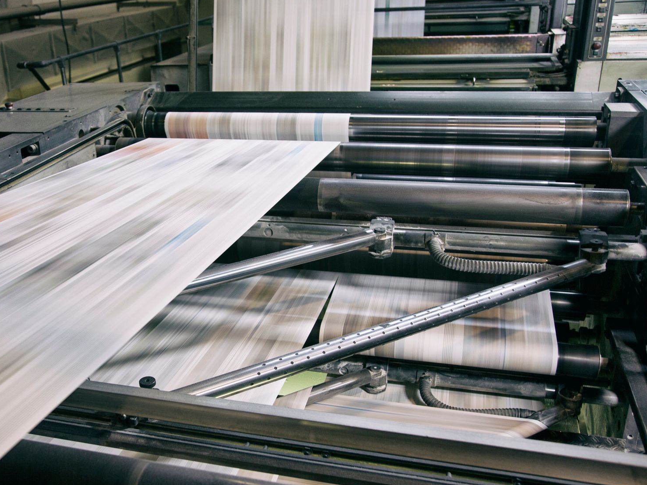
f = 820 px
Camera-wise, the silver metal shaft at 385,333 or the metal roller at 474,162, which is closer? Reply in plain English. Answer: The silver metal shaft, it seems.
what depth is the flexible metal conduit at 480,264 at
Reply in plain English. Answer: It's about 2.24 m away.
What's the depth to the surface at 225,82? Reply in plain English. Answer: About 3.49 m.
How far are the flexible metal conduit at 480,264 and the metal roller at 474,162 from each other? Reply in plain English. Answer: I get 0.44 m.
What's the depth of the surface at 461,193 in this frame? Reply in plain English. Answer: I'd say 2.36 m.
